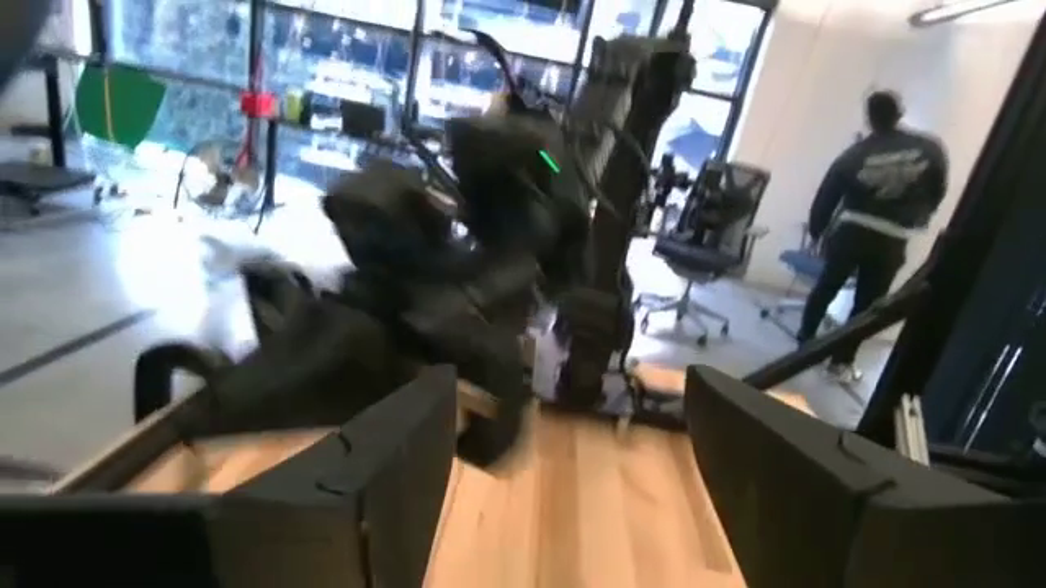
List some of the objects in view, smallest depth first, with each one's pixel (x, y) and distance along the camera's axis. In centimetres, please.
black office chair: [715, 236]; 283.0 cm
blue chair: [804, 263]; 358.9 cm
black monitor: [358, 120]; 374.7 cm

